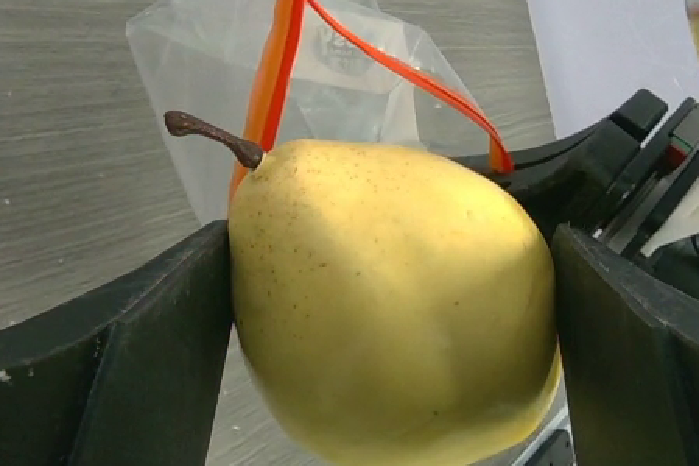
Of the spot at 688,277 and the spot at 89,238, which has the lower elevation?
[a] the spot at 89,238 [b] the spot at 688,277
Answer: [a] the spot at 89,238
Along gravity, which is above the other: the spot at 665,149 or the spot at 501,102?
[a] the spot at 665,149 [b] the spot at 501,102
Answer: [a] the spot at 665,149
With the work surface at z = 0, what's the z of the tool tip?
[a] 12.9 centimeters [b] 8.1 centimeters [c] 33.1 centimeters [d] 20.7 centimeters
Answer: [d] 20.7 centimeters
